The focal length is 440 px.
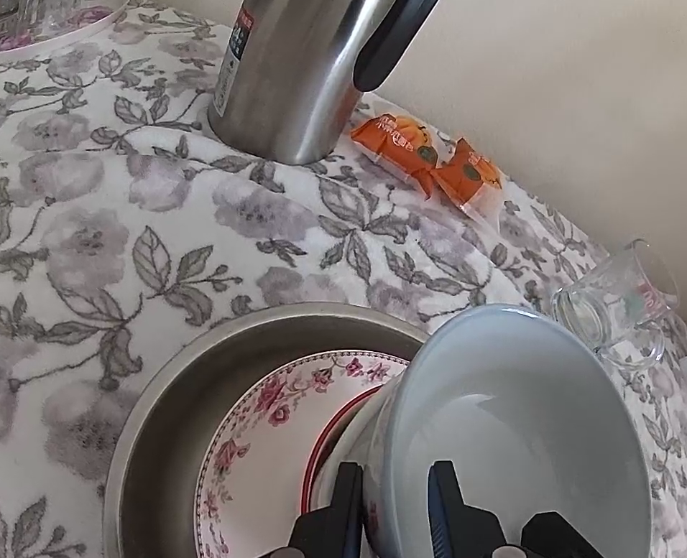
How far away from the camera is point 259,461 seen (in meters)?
0.199

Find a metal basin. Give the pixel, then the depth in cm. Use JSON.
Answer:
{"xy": [156, 443], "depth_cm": 17.1}

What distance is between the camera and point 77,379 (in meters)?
0.218

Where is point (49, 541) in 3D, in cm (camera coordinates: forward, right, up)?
(16.2, -16.0, -12.4)

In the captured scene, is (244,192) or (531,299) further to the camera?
(531,299)

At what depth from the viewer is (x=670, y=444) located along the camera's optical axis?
0.389 meters

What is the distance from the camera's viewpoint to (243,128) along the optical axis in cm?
35.1

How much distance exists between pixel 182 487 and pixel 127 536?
3.6 centimetres

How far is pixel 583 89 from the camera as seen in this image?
0.448 meters

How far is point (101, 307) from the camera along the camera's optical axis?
247 mm

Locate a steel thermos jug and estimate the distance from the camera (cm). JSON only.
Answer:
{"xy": [321, 26], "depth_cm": 28.0}

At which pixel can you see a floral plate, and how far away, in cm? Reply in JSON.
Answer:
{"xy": [264, 436], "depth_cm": 20.6}

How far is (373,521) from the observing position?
91mm

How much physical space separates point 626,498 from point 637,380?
378 mm

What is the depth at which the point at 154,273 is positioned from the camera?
274 millimetres

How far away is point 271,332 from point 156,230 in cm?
13.4

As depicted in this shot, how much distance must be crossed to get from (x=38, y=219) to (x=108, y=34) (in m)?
0.294

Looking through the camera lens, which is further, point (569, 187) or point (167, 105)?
point (569, 187)

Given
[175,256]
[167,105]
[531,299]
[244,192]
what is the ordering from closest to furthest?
[175,256], [244,192], [167,105], [531,299]

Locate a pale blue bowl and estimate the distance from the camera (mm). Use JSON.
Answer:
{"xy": [508, 443], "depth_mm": 146}

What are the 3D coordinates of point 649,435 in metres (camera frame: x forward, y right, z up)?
(0.382, 0.341, -0.162)
